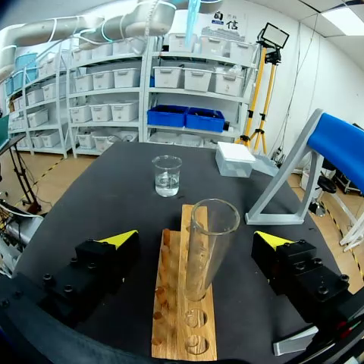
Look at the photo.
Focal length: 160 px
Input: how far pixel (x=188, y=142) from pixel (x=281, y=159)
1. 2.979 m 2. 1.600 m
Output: 2.
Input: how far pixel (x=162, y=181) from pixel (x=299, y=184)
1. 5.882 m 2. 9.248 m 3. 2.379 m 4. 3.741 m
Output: 3.
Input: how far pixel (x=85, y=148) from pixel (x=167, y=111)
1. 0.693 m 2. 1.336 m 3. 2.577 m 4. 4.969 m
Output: 2.
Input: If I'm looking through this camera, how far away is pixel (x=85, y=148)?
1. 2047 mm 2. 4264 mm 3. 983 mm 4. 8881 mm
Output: 1.
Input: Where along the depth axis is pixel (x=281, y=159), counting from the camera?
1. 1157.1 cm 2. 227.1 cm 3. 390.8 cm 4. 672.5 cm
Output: 2.
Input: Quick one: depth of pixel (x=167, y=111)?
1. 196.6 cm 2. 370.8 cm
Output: 1.
